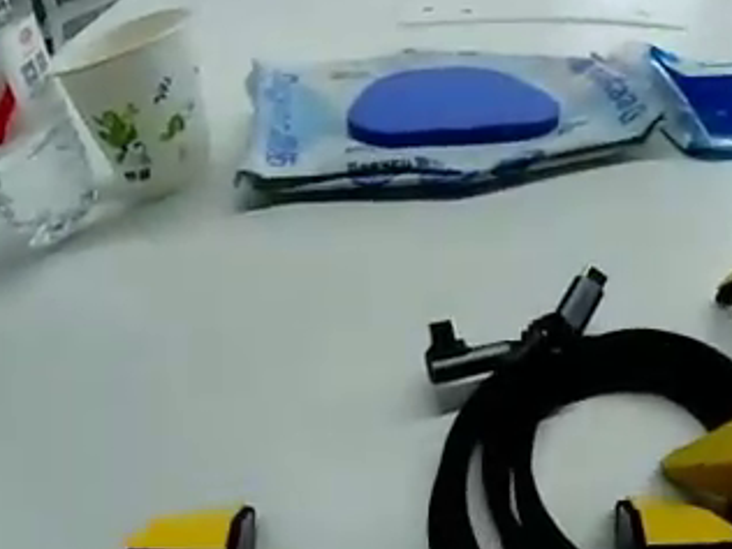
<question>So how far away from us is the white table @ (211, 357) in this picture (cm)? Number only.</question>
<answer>16.5</answer>
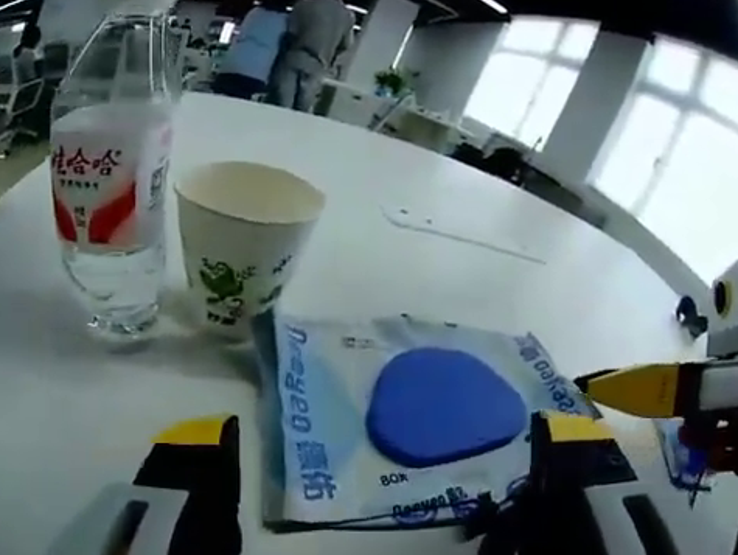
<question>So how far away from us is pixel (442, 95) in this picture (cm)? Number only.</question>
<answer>456.7</answer>
